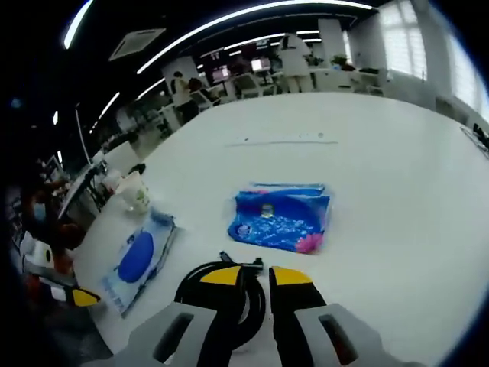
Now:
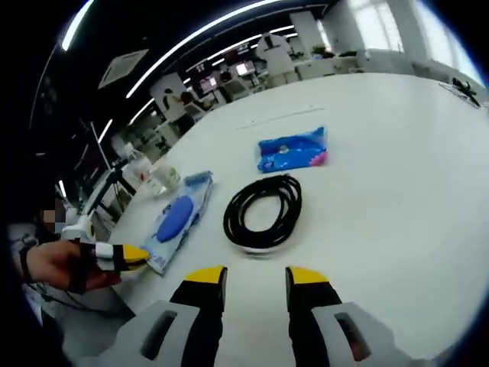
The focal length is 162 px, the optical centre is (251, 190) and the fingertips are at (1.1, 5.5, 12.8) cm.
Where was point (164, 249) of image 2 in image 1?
[124, 290]
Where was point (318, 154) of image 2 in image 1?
[312, 233]
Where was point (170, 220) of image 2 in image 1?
[132, 258]
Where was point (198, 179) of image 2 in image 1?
[160, 219]
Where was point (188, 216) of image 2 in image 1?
[147, 264]
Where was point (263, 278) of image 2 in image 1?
out of view
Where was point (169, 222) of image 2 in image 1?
[130, 259]
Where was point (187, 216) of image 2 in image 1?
[146, 262]
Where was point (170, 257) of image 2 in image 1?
[128, 304]
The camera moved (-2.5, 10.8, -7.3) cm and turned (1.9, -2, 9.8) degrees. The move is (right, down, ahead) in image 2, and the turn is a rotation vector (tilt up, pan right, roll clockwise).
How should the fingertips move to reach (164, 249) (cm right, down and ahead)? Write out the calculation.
Match in image 1: (124, 290)
Lens distortion: too large to triangulate
Estimated depth ≈ 24.5 cm
Right of the camera ≈ -15.4 cm
Down from the camera ≈ 10.5 cm
From the fingertips = (right, down, depth) - fingertips = (-15.4, 10.5, 24.5) - (1.1, 5.5, 12.8) = (-16.5, 5.0, 11.7) cm
If I closed now, would that point be between the fingertips? no
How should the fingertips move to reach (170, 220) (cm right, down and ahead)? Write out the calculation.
Match in image 1: (132, 258)
Lens distortion: too large to triangulate
Estimated depth ≈ 28.9 cm
Right of the camera ≈ -16.0 cm
Down from the camera ≈ 5.9 cm
From the fingertips = (right, down, depth) - fingertips = (-16.0, 5.9, 28.9) - (1.1, 5.5, 12.8) = (-17.1, 0.4, 16.1) cm
If I closed now, would that point be between the fingertips? no
